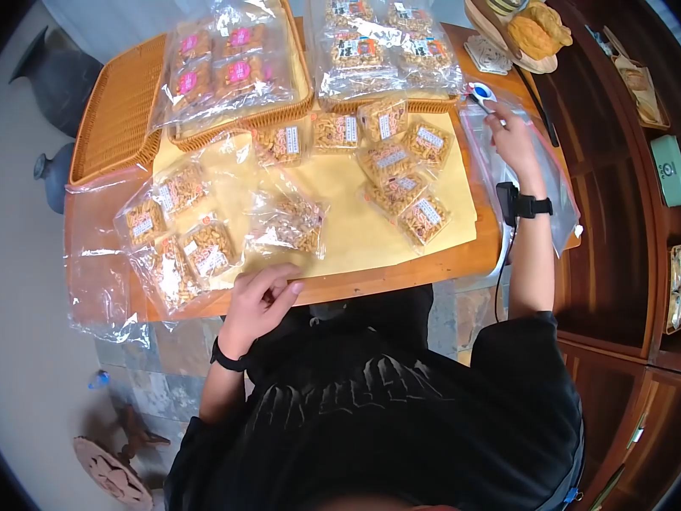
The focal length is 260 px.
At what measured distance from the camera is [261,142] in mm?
354

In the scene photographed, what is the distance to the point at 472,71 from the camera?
422mm

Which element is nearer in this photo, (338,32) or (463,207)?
(338,32)

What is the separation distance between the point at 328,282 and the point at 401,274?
0.367 ft

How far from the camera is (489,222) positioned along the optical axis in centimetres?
40.3

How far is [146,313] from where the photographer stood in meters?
0.35

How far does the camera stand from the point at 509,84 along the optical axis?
42.4 centimetres

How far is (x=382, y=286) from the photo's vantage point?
392 millimetres

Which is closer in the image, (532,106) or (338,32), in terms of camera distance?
(338,32)

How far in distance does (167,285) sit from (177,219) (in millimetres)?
105

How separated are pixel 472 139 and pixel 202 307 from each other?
545 mm

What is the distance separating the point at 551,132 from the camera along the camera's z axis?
1.359 feet

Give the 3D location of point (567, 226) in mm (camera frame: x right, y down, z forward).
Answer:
(494, -61, 411)

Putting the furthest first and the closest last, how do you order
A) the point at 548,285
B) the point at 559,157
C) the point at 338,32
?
the point at 559,157
the point at 548,285
the point at 338,32

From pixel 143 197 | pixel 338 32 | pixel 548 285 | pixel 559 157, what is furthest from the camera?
pixel 559 157

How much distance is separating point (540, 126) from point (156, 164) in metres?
0.81

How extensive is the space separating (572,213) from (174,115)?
0.82m

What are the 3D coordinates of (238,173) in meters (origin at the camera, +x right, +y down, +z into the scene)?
(-0.156, -0.125, 0.366)

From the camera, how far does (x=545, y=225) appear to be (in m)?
0.30

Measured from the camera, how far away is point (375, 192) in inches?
14.36

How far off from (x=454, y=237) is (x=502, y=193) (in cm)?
11.2

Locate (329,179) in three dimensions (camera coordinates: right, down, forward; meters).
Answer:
(-0.017, -0.113, 0.384)

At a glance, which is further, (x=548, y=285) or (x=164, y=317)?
(x=164, y=317)
